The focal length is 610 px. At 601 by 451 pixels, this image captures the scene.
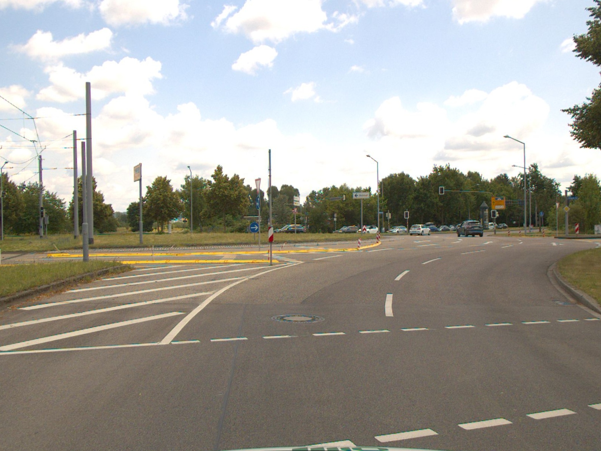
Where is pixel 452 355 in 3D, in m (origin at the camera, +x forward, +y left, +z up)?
(7.09, -1.78, -1.45)

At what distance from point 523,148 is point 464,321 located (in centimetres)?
6094

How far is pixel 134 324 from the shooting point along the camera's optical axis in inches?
349

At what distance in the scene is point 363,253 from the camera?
26.3 meters

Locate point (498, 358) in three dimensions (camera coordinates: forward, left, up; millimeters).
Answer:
(6954, -2280, -1458)

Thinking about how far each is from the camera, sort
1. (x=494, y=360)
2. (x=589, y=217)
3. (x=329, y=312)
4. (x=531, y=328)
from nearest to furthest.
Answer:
(x=494, y=360) < (x=531, y=328) < (x=329, y=312) < (x=589, y=217)

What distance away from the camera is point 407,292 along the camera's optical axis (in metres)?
13.3

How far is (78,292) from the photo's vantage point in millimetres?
12678

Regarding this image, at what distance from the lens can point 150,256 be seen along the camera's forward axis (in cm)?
2487

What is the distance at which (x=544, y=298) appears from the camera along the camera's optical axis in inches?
492

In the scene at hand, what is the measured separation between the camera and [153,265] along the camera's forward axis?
64.5 feet

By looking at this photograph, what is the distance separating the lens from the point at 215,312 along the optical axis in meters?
9.96

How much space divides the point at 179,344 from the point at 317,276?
9.41 meters

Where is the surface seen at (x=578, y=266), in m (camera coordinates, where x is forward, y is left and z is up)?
(18.32, -8.45, -1.19)

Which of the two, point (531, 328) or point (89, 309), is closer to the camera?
point (531, 328)

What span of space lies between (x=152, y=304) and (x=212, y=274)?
5.98m

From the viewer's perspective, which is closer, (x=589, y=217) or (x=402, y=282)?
(x=402, y=282)

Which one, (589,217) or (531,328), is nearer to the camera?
(531,328)

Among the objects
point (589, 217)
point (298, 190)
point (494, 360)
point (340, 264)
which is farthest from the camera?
point (298, 190)

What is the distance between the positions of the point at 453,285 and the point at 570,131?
30.4 ft

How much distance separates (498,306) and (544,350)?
3810mm

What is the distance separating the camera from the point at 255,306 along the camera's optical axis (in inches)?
428

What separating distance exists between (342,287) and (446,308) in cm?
354
